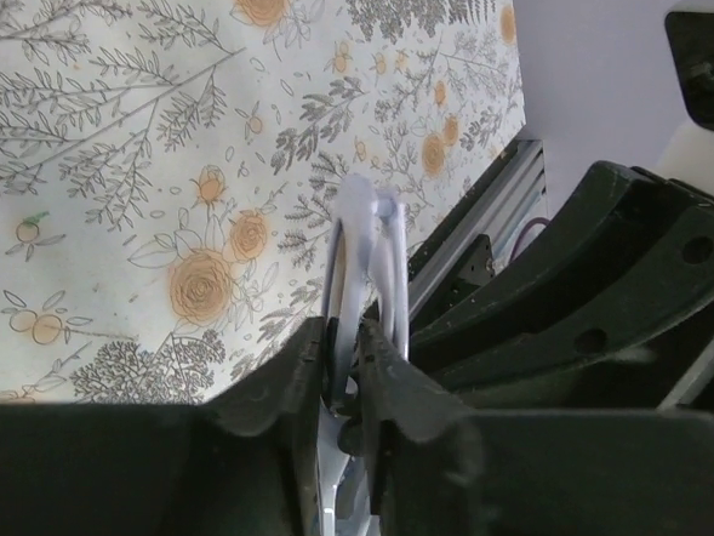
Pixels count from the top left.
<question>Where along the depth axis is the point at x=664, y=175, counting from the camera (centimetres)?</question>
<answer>15.8cm</answer>
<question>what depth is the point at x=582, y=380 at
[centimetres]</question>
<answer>13.7cm</answer>
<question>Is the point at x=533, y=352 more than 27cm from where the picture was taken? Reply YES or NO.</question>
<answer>NO</answer>
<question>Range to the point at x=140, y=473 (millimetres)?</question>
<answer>30mm</answer>
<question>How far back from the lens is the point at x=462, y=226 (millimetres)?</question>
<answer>496mm</answer>
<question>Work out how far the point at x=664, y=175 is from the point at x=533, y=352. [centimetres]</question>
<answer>8.0cm</answer>
